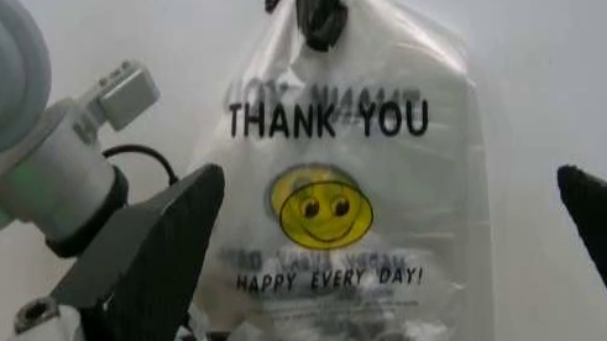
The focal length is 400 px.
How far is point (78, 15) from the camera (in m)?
0.55
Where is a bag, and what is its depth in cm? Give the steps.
Pixel: (346, 147)
Endpoints: (199, 147), (481, 145)
Apparent size = √((481 - 199)² + (147 - 145)²) = 282 px
Real size ≈ 31.9 cm
Depth = focal length × real size / apparent size = 400 × 31.9 / 282 = 45.2 cm
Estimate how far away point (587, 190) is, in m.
0.11
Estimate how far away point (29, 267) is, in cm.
60.4
